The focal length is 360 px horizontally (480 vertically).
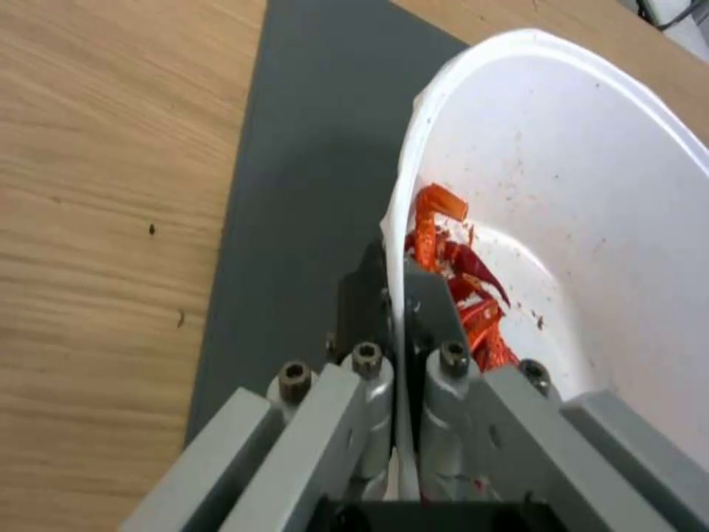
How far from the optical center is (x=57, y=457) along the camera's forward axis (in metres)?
0.132

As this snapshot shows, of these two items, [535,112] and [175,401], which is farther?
[535,112]

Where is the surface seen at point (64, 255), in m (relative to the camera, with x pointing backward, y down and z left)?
(-0.156, -0.004, 0.127)

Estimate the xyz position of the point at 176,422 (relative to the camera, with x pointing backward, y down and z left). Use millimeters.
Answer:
(-149, 49, 74)

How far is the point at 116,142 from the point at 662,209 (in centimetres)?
30.7

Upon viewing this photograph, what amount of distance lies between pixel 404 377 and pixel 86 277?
143mm

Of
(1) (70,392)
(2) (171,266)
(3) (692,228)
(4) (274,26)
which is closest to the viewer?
(1) (70,392)

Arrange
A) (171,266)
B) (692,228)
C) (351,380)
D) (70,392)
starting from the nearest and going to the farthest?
(351,380)
(70,392)
(171,266)
(692,228)

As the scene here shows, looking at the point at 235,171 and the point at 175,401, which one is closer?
the point at 175,401

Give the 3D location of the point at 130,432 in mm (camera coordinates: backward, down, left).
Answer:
(-142, 50, 89)

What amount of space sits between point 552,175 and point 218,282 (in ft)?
0.661

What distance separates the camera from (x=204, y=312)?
16.9cm

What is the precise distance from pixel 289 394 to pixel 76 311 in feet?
0.386

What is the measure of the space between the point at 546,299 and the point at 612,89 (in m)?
0.101

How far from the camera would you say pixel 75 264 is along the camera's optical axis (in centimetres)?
15.6

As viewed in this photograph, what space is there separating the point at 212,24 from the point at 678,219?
30.1 cm

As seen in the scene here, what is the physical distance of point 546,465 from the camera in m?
0.067

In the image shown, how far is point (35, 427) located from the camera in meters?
0.132

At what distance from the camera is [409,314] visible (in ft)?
0.363

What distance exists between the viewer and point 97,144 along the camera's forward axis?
0.179 m

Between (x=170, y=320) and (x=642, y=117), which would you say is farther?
(x=642, y=117)

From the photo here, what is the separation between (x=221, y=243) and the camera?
181 millimetres

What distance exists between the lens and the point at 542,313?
23.6 centimetres
